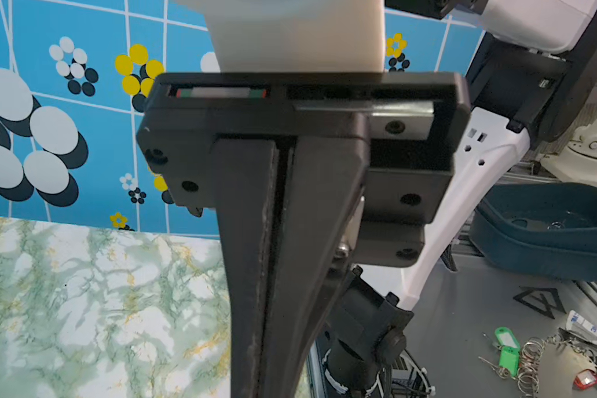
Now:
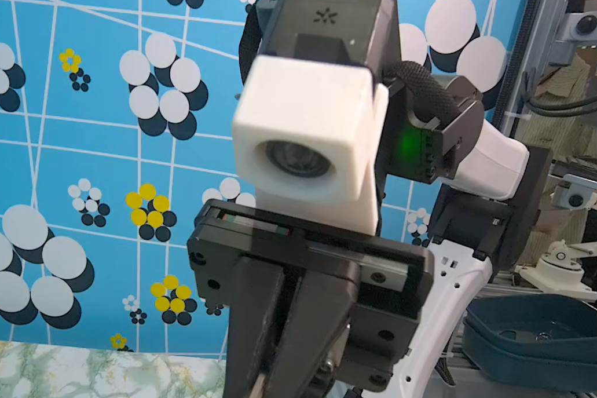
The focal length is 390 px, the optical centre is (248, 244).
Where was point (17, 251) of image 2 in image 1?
[2, 122]
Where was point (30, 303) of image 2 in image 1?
[25, 179]
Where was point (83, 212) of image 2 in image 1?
[68, 79]
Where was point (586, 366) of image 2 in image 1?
[595, 255]
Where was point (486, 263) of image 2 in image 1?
[521, 136]
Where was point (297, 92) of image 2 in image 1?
out of view
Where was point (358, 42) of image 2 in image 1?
moved
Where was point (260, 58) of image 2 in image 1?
moved
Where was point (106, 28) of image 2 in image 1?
out of view
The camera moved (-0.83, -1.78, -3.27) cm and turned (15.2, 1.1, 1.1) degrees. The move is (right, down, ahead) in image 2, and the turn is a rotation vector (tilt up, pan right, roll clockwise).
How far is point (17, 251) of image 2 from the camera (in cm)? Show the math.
Same point in image 1: (2, 122)
Lens distortion: small, but non-square pixels can throw off triangulation
Depth ≈ 69.6 cm
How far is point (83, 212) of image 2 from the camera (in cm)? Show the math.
Same point in image 1: (68, 79)
Lens distortion: small, but non-square pixels can throw off triangulation
Depth ≈ 67.6 cm
